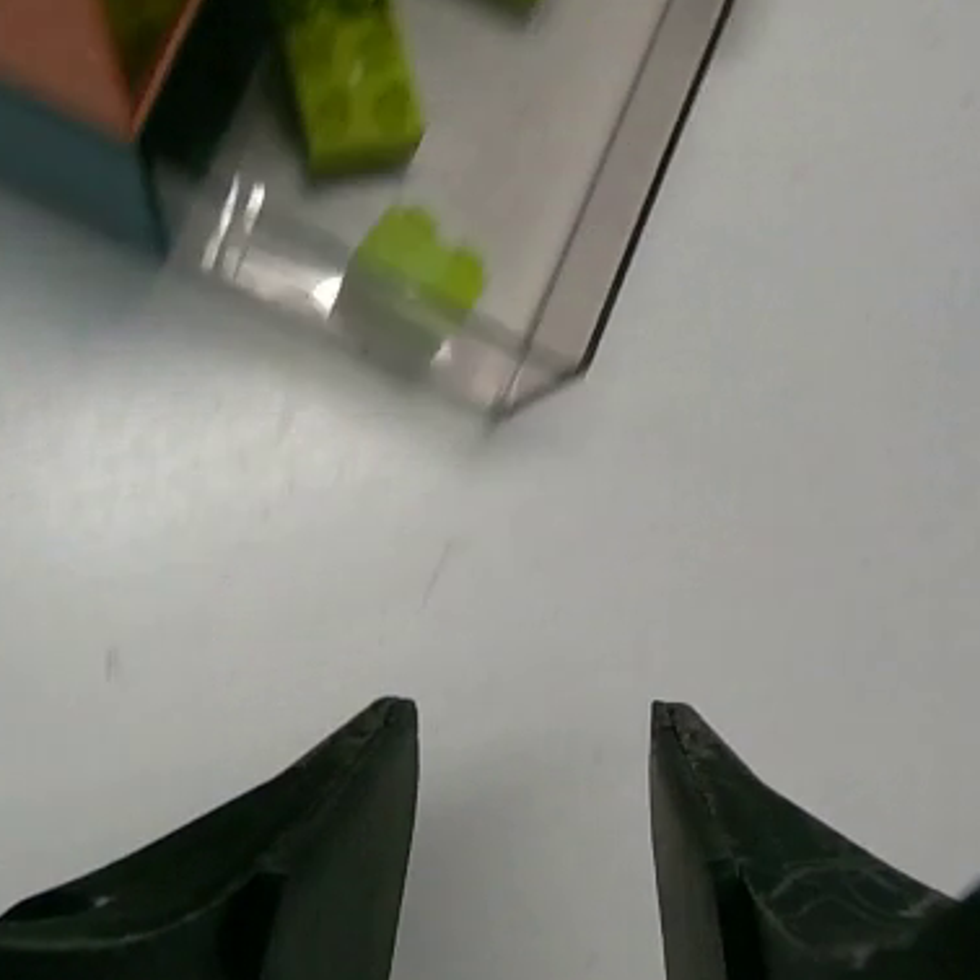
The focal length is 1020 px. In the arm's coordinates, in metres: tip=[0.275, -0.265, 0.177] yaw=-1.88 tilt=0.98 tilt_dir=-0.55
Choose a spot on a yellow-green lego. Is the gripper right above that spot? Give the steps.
Yellow-green lego: pixel (346, 53)
Where the gripper would land: (372, 692)
Error right in the image: about -0.015 m
Error up in the image: about 0.174 m
Image right, in the arm's axes = (cos(yaw), sin(yaw)) = (cos(-1.88), sin(-1.88)) = (-0.304, -0.953)
Image up, in the arm's axes = (-sin(yaw), cos(yaw)) = (0.953, -0.304)
Move = error right * image right + error up * image up = -0.015 * (-0.304, -0.953) + 0.174 * (0.953, -0.304) = (0.170, -0.039) m
Target = tip + move = (0.275, -0.265) + (0.170, -0.039) = (0.445, -0.304) m
Length of the move = sqrt(0.170^2 + (-0.039)^2) = 0.174 m
Lined up (within 0.02 m)? 0.174 >= 0.02, so no
